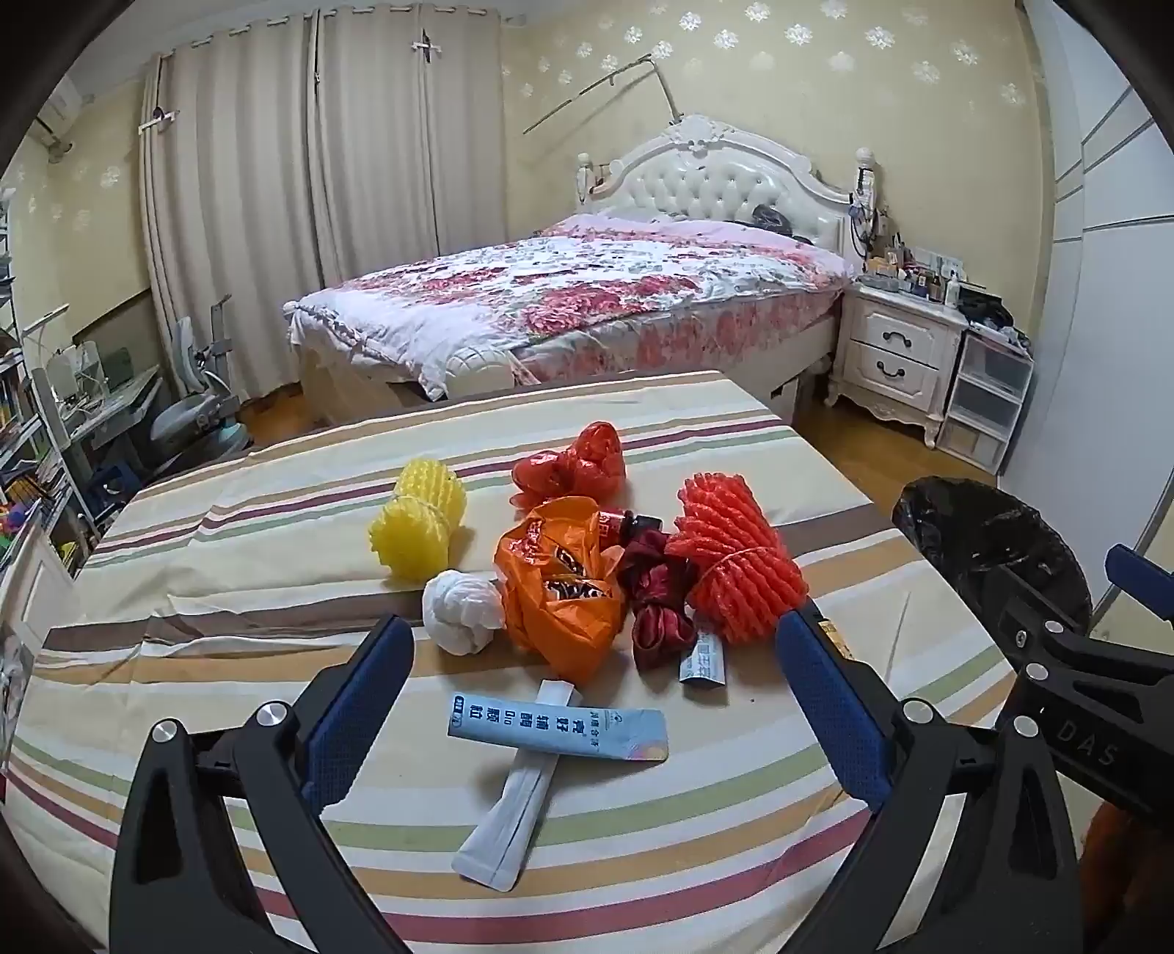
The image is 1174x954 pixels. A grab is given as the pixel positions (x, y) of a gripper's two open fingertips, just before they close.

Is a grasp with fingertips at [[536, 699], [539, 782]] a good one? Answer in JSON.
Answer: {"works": true}

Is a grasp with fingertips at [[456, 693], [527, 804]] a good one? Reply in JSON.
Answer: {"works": true}

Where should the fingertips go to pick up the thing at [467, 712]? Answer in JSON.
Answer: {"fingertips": [[555, 695], [564, 787]]}

